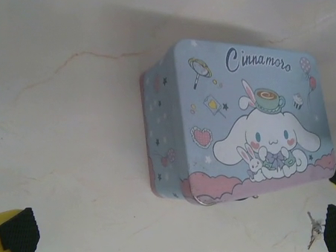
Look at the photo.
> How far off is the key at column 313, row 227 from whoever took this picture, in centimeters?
Its depth is about 36.3 cm.
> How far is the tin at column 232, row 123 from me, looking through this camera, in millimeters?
Roughly 237 mm from the viewpoint.
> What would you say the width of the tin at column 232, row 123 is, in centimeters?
I'd put it at 12.9 cm.
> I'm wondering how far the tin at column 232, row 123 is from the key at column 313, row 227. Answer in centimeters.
Close to 22.4 cm.
